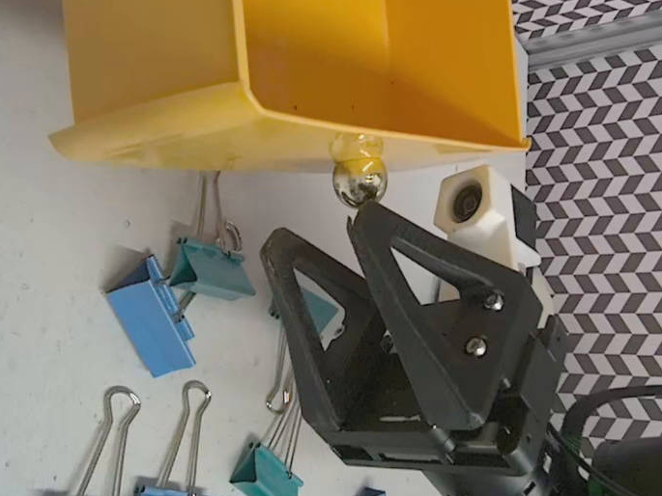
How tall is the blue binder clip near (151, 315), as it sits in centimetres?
2.4
